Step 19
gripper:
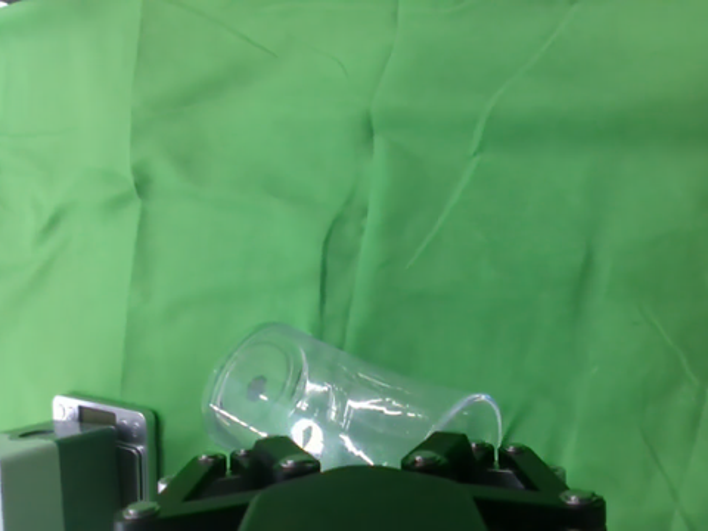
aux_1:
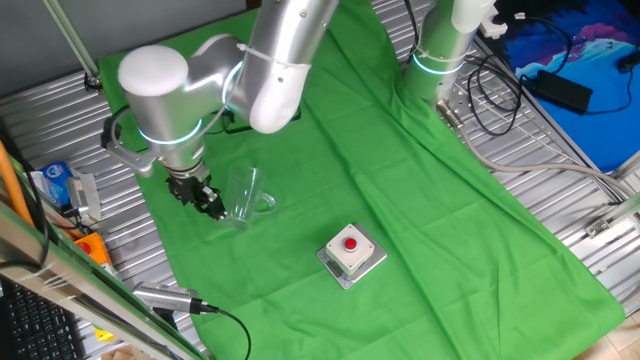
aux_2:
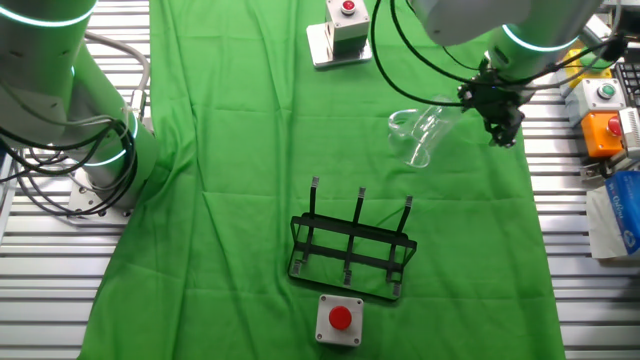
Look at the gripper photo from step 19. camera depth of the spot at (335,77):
14 inches.
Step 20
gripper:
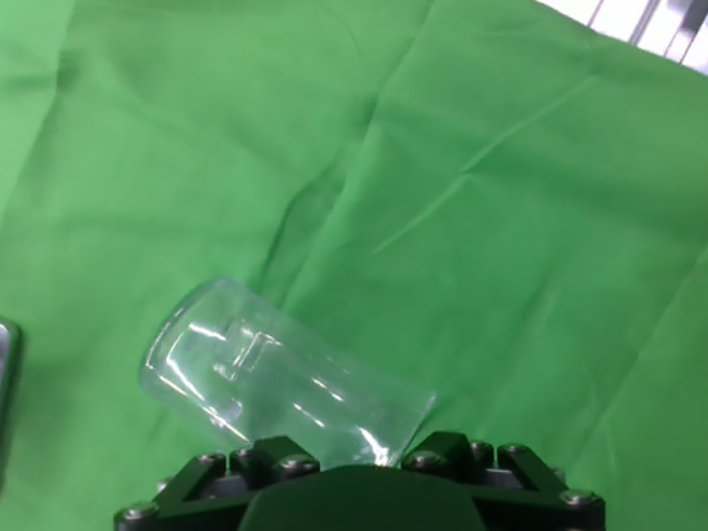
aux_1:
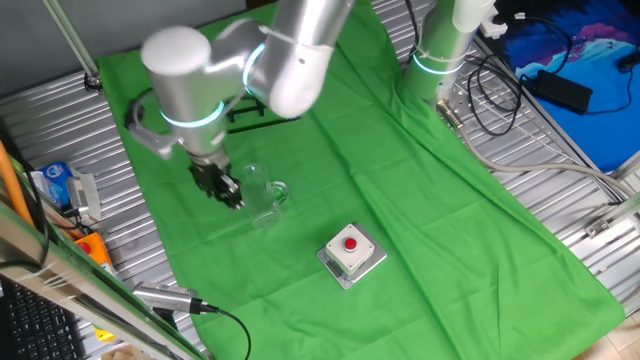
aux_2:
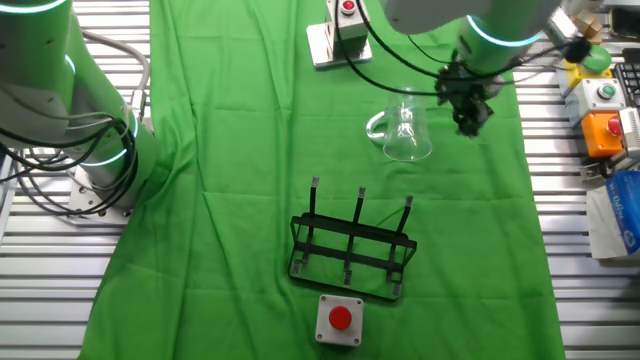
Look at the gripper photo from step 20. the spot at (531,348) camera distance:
14 inches.
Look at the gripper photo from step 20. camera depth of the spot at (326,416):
15 inches.
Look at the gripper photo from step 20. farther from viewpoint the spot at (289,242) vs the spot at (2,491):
The spot at (2,491).
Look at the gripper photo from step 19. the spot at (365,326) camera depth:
14 inches.
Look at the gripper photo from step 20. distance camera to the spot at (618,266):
13 inches.
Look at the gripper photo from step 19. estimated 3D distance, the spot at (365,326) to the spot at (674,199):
7 inches.
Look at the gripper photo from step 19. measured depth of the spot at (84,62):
19 inches.
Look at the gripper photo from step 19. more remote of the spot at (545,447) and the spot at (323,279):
The spot at (323,279).
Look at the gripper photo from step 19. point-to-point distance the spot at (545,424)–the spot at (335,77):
8 inches.
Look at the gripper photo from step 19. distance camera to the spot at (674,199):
11 inches.
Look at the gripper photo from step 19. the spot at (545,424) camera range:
12 inches.
